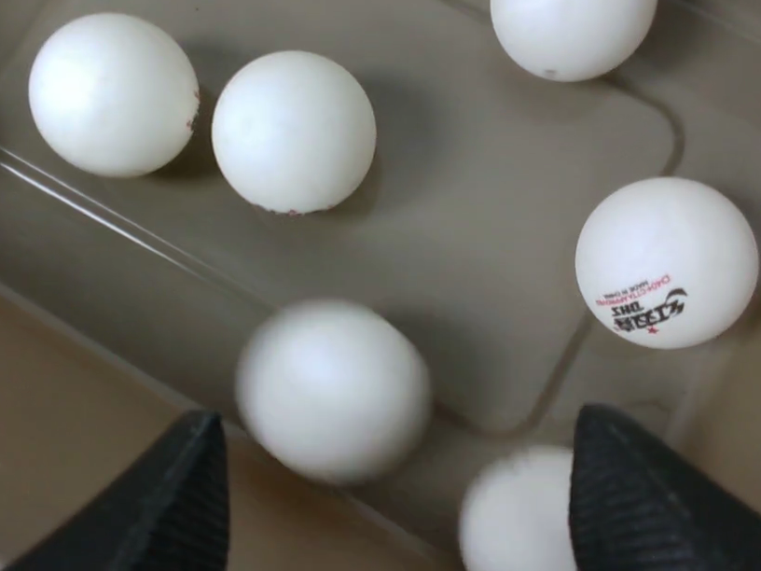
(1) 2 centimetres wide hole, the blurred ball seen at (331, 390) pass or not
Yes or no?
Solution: no
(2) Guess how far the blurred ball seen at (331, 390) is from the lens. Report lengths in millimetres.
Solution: 184 millimetres
